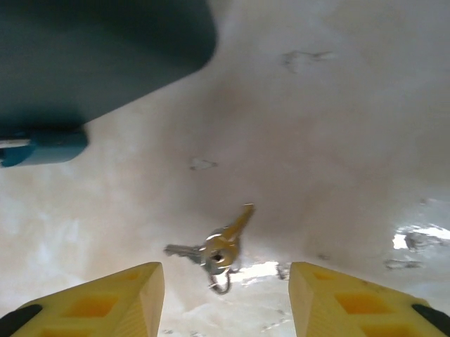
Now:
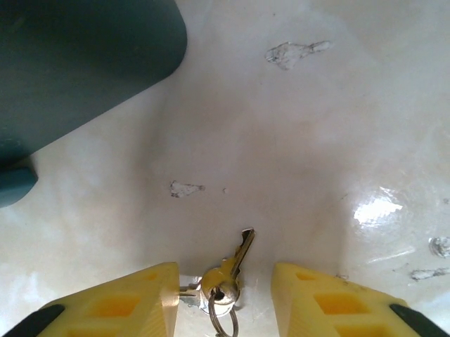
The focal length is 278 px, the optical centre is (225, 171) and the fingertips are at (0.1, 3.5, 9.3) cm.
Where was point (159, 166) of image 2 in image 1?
[183, 143]
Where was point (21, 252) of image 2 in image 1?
[69, 200]
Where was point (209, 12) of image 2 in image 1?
[236, 22]
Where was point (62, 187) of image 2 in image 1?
[107, 152]
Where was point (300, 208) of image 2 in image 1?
[295, 191]
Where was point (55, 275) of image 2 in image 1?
[93, 223]
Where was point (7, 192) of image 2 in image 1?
[66, 149]
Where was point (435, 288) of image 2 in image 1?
[406, 278]
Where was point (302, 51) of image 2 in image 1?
[309, 59]
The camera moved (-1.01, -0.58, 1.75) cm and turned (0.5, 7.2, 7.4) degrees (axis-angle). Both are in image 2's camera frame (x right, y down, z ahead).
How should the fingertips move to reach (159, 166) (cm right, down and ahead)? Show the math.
Match in image 1: (183, 143)
Lens distortion: small
Corrected for the turn = (183, 143) rotated by (-0.5, -7.2, -7.4) degrees = (143, 153)
Shift in x = 143 - 159 = -16 px
Pixels from centre = 143 - 225 = -82 px
Depth = (focal length × move right - pixels from centre × move ahead) / shift = (278 × (-1.01) - (-82) × 1.75) / (-16) = (-280.78 - (-143.5)) / (-16) = -137.28 / (-16) = 8.6 cm
Right of the camera = (x - centre x) × depth / focal length = (159 - 225) × 8.6 / 278 = -2.0 cm
Down from the camera = (y - centre y) × depth / focal length = (166 - 171) × 8.6 / 278 = -0.2 cm
Offset = (right, down, depth) - fingertips = (-2.0, -0.2, 8.6) - (0.1, 3.5, 9.3) = (-2.1, -3.7, -0.7) cm
Between the fingers? no
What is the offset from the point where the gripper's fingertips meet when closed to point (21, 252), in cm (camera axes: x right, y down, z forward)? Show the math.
Match in image 1: (69, 200)
Lens distortion: small
Corrected for the turn = (69, 200) rotated by (-0.5, -7.2, -7.4) degrees = (25, 229)
Shift in y = 229 - 252 = -23 px
Pixels from centre = 229 - 171 = 58 px
Depth = (focal length × move down - pixels from centre × move ahead) / shift = (278 × (-0.58) - 58 × 1.75) / (-23) = (-161.24 - 101.5) / (-23) = -262.74 / (-23) = 11.4 cm
Right of the camera ≈ -8.5 cm
Down from the camera ≈ 3.4 cm
Offset = (right, down, depth) - fingertips = (-8.5, 3.4, 11.4) - (0.1, 3.5, 9.3) = (-8.6, -0.1, 2.1) cm
Between the fingers? no
